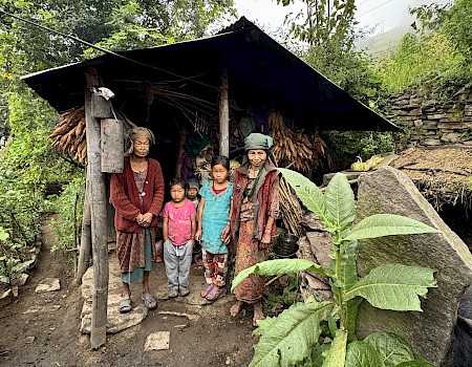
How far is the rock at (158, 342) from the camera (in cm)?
304.3
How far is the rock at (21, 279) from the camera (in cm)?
447.1
